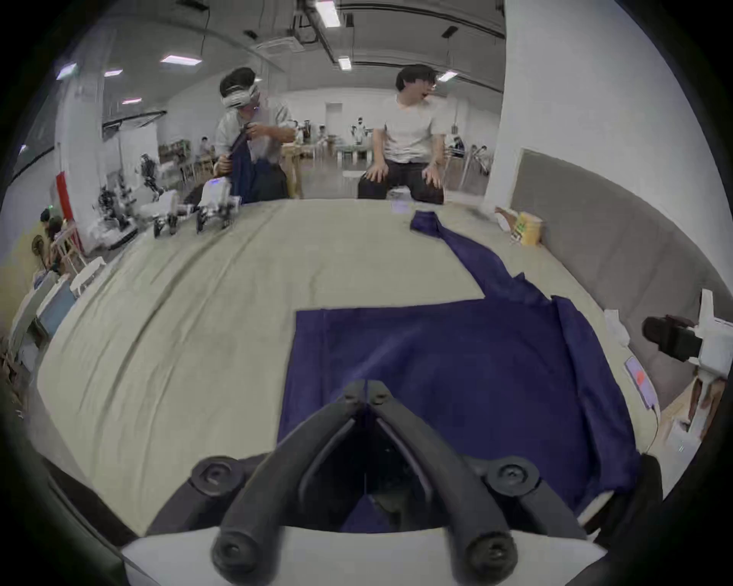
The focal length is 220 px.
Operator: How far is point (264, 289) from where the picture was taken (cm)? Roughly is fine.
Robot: Approximately 41 cm.
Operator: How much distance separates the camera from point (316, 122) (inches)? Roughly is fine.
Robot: The depth is 259 in.
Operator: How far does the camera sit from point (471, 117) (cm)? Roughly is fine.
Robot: 616 cm from the camera.
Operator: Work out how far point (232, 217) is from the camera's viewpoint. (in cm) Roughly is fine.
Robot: It's about 73 cm away.
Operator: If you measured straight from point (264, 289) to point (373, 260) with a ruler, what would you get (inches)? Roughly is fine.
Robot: Roughly 10 in.
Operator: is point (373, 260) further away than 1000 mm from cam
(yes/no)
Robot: no
